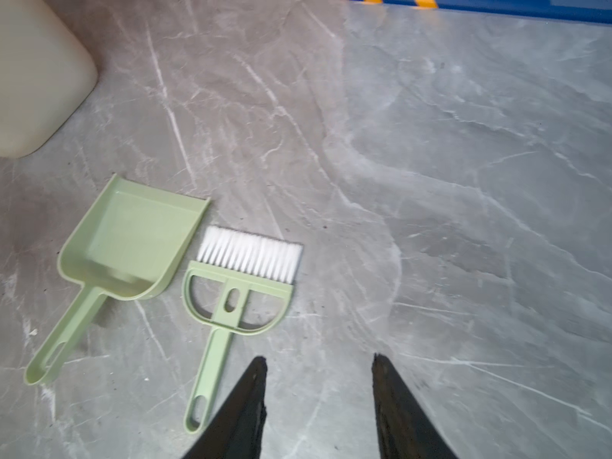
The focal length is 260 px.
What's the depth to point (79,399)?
Point (79,399) sits 0.249 meters from the camera.
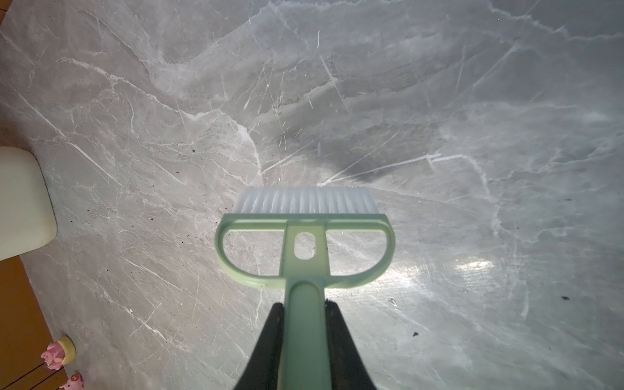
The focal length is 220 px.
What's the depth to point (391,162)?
Point (391,162) sits 0.175 meters from the camera.
